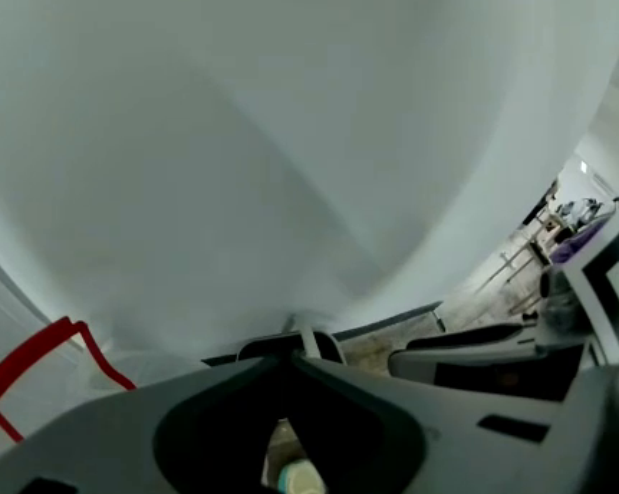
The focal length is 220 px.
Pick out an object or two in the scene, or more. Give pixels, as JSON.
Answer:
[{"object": "red handle", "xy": [25, 359]}]

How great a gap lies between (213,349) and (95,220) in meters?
0.40

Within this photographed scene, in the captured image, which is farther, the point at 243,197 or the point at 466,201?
the point at 466,201

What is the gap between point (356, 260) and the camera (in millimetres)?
331

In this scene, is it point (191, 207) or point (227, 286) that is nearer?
point (191, 207)

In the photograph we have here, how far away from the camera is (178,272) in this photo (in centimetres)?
21.2

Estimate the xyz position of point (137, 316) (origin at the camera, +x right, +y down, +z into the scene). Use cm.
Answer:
(-24.3, 10.0, 24.4)

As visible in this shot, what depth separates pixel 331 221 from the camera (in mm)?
241

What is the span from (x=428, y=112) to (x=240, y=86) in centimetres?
17.0

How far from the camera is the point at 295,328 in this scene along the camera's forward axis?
48.2 centimetres

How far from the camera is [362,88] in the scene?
142 millimetres

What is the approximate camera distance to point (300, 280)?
0.32 m

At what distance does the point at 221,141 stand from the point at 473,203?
0.41 meters

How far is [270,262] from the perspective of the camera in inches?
10.16

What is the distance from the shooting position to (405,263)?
1.367 ft

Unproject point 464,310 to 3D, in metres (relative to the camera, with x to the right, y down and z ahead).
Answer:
(0.931, 0.371, 1.148)

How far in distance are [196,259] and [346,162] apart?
6.98 inches

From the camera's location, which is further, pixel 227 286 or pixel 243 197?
pixel 227 286
